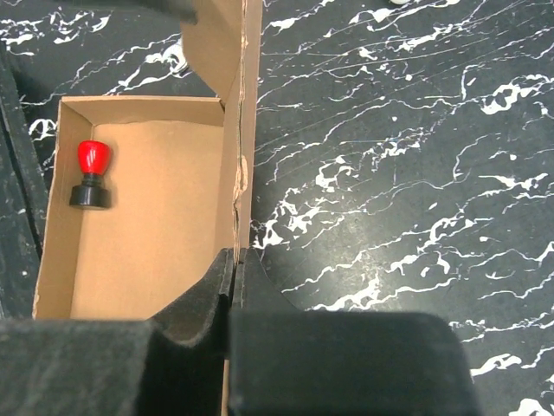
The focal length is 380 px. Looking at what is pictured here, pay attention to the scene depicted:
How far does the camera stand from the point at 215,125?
0.41 metres

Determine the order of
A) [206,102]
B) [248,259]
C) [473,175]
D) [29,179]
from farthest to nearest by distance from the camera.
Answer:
1. [29,179]
2. [473,175]
3. [206,102]
4. [248,259]

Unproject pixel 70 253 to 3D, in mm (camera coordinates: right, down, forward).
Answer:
(-233, 51, 408)

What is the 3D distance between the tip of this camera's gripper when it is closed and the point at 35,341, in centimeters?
11.8

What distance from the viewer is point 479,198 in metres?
0.40

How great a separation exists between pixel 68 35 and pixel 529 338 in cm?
63.2

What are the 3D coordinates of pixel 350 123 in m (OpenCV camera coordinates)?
(0.080, -0.093, 0.420)

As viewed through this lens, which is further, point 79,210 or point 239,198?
point 79,210

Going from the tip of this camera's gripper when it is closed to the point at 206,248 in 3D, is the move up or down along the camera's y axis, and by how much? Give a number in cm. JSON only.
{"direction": "down", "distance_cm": 2.5}

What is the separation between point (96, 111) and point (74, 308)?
0.22m

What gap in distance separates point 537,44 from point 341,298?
0.34m

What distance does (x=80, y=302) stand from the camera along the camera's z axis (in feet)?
1.36

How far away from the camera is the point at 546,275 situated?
1.267 ft

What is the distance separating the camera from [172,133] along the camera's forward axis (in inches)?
16.55

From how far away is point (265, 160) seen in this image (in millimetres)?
425

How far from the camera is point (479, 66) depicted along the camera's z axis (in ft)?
1.36

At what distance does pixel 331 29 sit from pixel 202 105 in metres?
0.18

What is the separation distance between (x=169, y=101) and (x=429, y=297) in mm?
334

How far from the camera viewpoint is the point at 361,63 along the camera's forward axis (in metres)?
0.43

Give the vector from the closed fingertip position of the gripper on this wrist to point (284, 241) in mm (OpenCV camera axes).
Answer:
(24, 17, 266)

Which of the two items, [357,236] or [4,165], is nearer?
[357,236]

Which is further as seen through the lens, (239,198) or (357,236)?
(357,236)

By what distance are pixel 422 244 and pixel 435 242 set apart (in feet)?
0.04

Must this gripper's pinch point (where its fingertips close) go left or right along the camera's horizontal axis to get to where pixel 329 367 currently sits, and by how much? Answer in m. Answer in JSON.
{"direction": "right", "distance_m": 0.020}

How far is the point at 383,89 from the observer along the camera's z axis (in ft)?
1.38

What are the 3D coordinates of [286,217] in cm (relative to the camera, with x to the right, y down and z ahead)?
(0.9, 1.0, 41.7)

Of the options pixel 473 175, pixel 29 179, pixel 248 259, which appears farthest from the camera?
pixel 29 179
